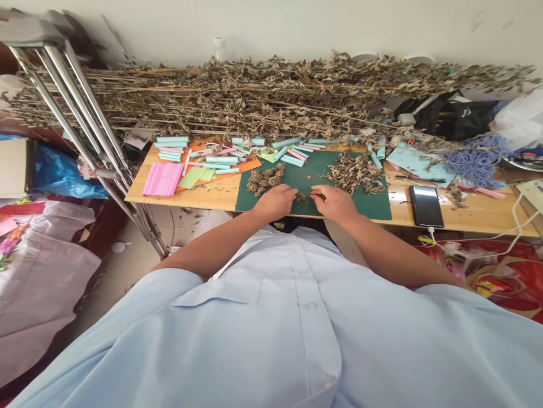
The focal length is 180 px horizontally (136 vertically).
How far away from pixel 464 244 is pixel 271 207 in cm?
104.0

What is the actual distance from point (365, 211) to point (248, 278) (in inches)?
17.09

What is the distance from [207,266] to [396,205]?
1.828 ft

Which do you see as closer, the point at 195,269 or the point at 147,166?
the point at 195,269

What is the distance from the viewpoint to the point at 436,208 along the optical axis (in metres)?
0.539

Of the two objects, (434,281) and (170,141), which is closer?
(434,281)

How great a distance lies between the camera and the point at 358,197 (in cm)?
55.0

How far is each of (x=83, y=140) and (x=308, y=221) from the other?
2.849 ft

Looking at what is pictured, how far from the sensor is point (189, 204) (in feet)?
1.701

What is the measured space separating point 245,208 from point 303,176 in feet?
0.725

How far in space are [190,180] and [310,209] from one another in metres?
0.380

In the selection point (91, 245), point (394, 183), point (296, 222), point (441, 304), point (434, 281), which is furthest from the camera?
point (91, 245)

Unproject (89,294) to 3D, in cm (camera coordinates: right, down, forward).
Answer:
(-109.3, 71.7, 102.0)

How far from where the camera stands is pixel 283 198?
1.453 feet

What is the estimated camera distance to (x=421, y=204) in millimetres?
535

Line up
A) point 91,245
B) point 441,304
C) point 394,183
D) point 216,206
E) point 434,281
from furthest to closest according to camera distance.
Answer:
point 91,245, point 394,183, point 216,206, point 434,281, point 441,304

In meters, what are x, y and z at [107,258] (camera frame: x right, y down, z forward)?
(-1.053, 0.460, 1.097)

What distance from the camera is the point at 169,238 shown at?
1181 mm

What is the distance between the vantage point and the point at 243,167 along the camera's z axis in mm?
563

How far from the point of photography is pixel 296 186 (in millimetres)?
539

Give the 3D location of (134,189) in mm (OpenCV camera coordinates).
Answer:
(-423, -58, 535)

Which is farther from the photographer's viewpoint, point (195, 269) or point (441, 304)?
point (195, 269)

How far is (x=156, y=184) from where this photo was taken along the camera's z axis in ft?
1.682
